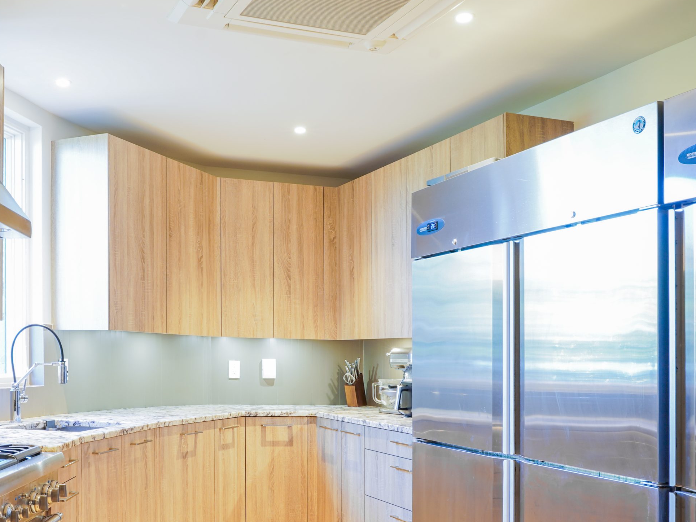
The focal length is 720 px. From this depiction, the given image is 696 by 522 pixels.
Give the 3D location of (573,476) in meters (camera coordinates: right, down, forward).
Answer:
(0.73, 0.71, 2.42)

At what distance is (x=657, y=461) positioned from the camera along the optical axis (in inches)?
84.7

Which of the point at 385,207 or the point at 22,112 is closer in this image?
the point at 22,112

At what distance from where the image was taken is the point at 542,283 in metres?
2.59

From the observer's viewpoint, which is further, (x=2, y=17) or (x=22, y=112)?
(x=22, y=112)

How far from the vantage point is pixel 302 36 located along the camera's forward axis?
2.90 m

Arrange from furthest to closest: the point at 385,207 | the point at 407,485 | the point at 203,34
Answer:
1. the point at 385,207
2. the point at 407,485
3. the point at 203,34

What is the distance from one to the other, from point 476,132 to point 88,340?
2.36 meters

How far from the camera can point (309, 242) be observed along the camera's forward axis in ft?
16.1

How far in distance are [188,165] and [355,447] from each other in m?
2.09

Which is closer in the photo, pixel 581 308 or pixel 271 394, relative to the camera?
pixel 581 308

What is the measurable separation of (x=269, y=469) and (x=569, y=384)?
7.54ft

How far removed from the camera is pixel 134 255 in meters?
3.86

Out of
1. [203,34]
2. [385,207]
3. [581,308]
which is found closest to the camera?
[581,308]

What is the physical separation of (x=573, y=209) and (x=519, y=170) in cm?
31

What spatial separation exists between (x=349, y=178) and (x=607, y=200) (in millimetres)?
3276

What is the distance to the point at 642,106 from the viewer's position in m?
2.72

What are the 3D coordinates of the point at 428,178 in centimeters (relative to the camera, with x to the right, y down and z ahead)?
(42, -44, 412)

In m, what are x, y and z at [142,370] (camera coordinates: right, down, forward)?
(-1.30, 0.69, 4.37)

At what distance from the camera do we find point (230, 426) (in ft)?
13.4

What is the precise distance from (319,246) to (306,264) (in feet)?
0.51

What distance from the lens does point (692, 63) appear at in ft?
10.7

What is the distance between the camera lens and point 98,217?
3.70 meters
